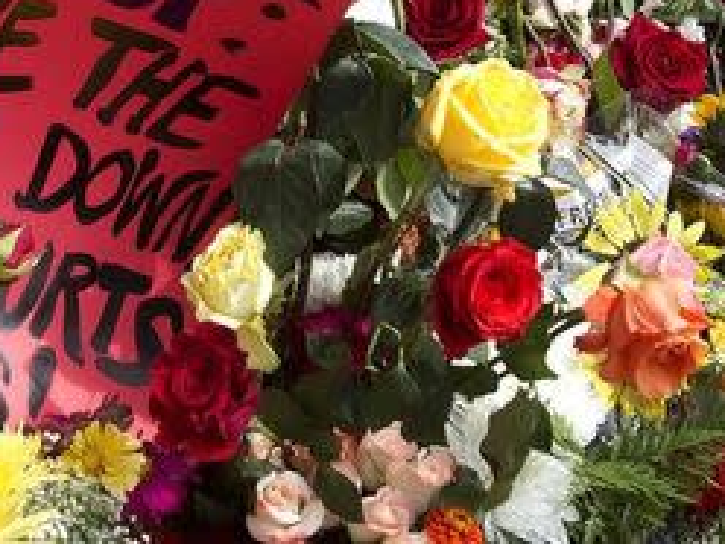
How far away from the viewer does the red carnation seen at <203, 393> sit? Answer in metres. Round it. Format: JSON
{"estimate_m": 1.6}
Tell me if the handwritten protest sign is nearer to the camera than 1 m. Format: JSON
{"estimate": false}
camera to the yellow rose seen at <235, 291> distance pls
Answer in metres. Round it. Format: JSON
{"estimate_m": 1.6}
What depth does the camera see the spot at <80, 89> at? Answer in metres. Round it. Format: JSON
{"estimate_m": 1.8}
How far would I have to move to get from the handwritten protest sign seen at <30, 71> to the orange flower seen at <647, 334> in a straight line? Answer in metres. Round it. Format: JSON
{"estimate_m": 0.4}
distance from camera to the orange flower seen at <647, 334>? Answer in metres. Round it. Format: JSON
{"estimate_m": 1.6}
